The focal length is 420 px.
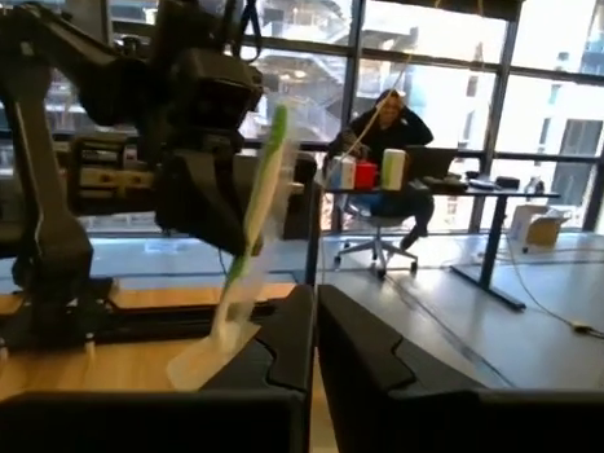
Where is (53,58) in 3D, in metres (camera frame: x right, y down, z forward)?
(-0.260, -0.175, 0.421)

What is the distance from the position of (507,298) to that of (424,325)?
2.638 ft

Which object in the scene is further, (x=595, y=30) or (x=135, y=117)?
(x=595, y=30)

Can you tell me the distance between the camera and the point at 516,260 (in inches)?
149.16

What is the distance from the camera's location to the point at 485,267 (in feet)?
10.42

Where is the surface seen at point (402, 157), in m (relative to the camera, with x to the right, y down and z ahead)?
(0.556, -0.383, 2.354)

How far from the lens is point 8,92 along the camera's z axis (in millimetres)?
485

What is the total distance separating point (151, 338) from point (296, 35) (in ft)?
10.64

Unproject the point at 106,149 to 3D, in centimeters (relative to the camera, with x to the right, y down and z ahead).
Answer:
(-12.7, -5.0, 26.4)

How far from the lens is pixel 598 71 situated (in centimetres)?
415.6

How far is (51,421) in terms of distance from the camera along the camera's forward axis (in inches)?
1.31

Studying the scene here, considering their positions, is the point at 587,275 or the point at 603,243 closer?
the point at 587,275

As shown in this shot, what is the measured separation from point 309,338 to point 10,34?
55.8 centimetres

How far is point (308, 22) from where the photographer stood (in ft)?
11.00

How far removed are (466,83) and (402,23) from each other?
31.66 inches

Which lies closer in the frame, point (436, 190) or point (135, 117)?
point (135, 117)

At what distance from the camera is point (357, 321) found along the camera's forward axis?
8.2 cm

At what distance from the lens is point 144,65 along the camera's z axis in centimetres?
34.1

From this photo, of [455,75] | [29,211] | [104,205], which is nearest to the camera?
[104,205]

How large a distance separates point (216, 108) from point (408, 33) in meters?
3.71

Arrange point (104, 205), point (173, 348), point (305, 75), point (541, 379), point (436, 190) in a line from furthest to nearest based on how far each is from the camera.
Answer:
point (305, 75) → point (436, 190) → point (541, 379) → point (173, 348) → point (104, 205)

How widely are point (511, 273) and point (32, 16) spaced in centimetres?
369.2

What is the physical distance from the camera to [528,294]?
3.09 m
